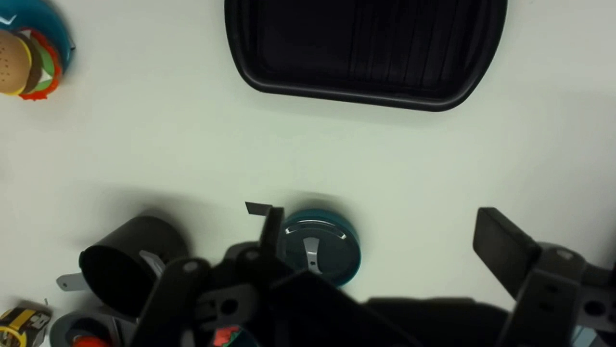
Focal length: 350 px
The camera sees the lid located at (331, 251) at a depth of 16.9 in.
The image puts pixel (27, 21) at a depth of 15.5 in.
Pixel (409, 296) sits 19.1 in from the camera.
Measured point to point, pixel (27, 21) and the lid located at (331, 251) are 17.1 in apart.
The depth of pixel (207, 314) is 4.3 in.
